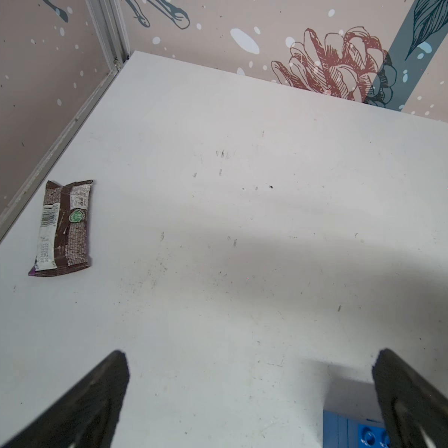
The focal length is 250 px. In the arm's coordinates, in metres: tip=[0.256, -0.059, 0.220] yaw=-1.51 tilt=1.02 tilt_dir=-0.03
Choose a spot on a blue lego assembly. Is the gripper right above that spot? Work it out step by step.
Blue lego assembly: at (347, 433)
Going straight down, the gripper lands at: (221, 374)
Error right in the image ≈ 0.121 m
Error up in the image ≈ -0.046 m
Image right, in the arm's axes = (cos(yaw), sin(yaw)) = (cos(-1.51), sin(-1.51)) = (0.061, -0.998)
Image up, in the arm's axes = (-sin(yaw), cos(yaw)) = (0.998, 0.061)
Move = error right · image right + error up · image up = 0.121 · (0.061, -0.998) + (-0.046) · (0.998, 0.061) = (-0.039, -0.124) m
Goal = tip + move = (0.256, -0.059) + (-0.039, -0.124) = (0.217, -0.183) m
Distance to move = √((-0.039)² + (-0.124)²) = 0.130 m
Lined up (within 0.02 m)? 0.130 ≥ 0.02, so no
